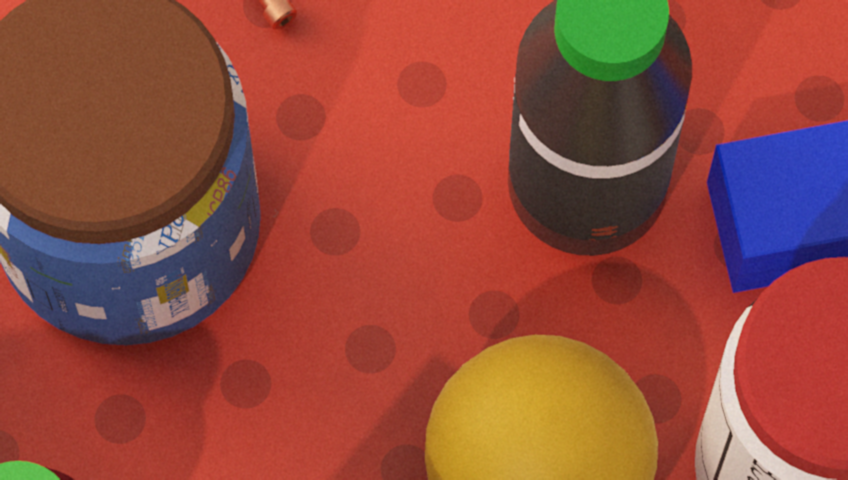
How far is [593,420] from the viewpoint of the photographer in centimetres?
89.5

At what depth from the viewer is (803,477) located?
33.74 inches

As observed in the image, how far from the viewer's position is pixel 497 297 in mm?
974

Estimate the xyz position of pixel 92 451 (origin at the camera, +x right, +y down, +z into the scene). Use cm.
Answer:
(-9.8, 6.3, 95.8)

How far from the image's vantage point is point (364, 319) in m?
0.971

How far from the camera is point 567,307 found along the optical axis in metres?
0.973

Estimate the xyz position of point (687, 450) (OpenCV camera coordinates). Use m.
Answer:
(0.078, 0.063, 0.958)

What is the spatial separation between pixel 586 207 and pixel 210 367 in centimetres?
12.5

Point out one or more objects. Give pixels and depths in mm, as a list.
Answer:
- jar (122, 168): 876 mm

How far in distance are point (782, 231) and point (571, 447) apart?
0.102 m

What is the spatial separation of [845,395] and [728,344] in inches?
1.56

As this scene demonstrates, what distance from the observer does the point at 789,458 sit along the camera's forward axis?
0.848m

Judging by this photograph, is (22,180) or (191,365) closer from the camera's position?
(22,180)

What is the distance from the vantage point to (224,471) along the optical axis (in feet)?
3.137

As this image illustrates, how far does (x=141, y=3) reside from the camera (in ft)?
2.926

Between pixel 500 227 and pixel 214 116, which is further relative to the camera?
pixel 500 227
